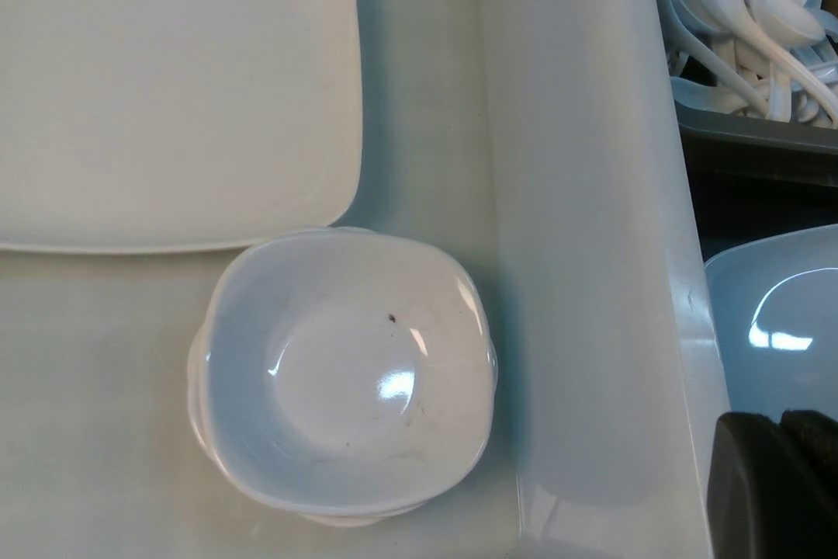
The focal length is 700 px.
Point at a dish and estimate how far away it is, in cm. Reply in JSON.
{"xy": [346, 385], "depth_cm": 32.8}
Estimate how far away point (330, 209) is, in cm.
34.6
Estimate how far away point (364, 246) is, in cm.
32.8
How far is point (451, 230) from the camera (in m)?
0.389
